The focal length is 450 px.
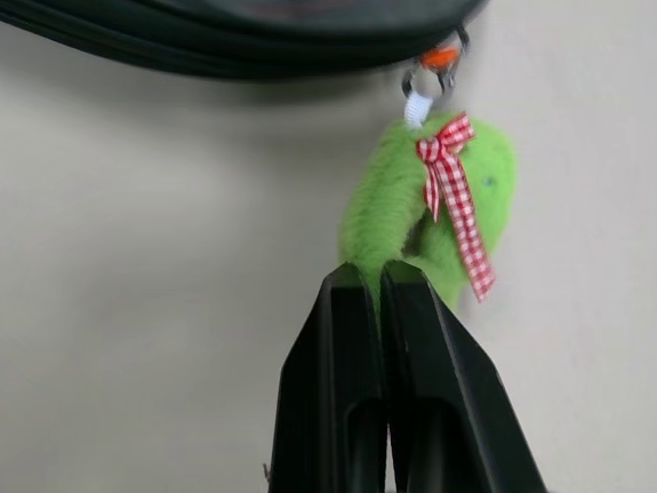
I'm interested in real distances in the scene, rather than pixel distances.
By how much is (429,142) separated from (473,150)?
1.6cm

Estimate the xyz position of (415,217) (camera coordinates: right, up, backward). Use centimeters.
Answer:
(2.1, 0.7, -11.1)

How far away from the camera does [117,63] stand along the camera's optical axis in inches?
4.41

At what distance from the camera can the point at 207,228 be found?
0.128 metres

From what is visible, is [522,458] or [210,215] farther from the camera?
[210,215]

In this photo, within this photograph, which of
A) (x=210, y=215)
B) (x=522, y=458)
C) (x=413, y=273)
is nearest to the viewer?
(x=522, y=458)

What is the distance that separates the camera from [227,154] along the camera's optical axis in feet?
0.429

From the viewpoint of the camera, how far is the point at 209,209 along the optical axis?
0.129 meters

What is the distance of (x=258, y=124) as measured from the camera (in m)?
0.134

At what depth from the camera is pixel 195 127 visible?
126mm

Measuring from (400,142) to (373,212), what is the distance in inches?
0.90

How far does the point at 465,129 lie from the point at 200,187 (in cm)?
7.5

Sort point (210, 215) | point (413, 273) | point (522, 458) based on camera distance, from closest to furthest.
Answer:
point (522, 458) → point (413, 273) → point (210, 215)

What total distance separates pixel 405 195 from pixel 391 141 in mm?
17

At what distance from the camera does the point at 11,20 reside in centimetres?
9.7

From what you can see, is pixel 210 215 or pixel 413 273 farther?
pixel 210 215

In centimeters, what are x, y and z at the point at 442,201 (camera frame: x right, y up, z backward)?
(2.9, 1.2, -11.6)

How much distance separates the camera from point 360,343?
7.0 cm

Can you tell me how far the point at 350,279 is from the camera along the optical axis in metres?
0.085

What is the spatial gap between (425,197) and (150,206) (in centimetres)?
7.4

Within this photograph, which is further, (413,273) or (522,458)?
(413,273)

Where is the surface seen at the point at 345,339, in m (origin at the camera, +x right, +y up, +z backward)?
(0.003, -0.014, -0.070)

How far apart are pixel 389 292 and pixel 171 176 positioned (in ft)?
0.249
